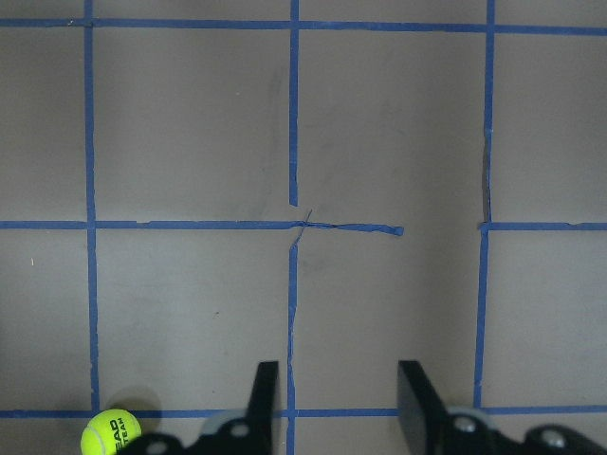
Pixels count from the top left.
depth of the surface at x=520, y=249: 55.1cm.
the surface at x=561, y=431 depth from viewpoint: 10.4cm.
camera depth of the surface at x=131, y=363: 54.6cm.
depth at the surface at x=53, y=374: 54.4cm.
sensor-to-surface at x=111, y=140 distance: 52.6cm.
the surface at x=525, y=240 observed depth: 55.0cm.
